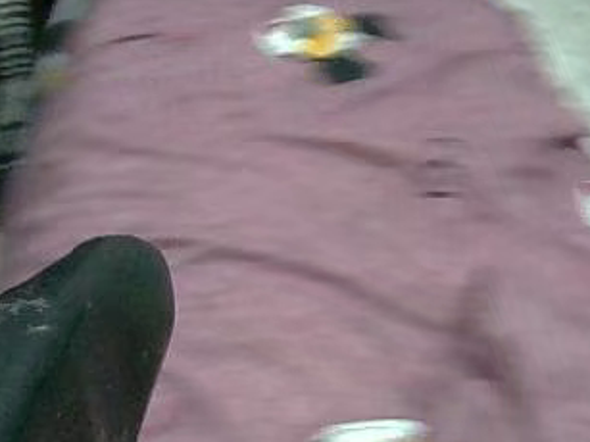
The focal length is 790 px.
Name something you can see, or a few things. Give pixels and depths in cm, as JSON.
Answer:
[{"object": "blanket", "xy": [329, 216], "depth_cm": 53.0}]

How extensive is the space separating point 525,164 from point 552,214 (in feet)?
0.19

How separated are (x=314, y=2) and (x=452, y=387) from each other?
51.9cm

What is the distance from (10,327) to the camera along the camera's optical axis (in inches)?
2.93

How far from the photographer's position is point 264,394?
1.310 feet

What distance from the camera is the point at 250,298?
17.79 inches

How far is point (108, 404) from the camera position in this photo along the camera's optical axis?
0.09 metres

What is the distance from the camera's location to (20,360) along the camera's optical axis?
7.0cm

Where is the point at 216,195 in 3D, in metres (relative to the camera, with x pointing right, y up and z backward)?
(-0.051, 0.017, -0.532)

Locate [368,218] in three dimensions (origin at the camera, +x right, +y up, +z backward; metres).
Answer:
(0.051, 0.002, -0.536)

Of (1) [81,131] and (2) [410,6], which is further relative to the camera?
(2) [410,6]

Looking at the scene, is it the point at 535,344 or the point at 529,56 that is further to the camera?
the point at 529,56

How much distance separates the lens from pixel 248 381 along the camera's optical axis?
0.41 m

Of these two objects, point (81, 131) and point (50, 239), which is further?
point (81, 131)

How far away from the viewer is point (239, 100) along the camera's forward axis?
64.3 cm

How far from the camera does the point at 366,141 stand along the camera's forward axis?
609 mm

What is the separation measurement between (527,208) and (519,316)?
7.12 inches

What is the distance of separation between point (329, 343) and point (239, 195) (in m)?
0.14
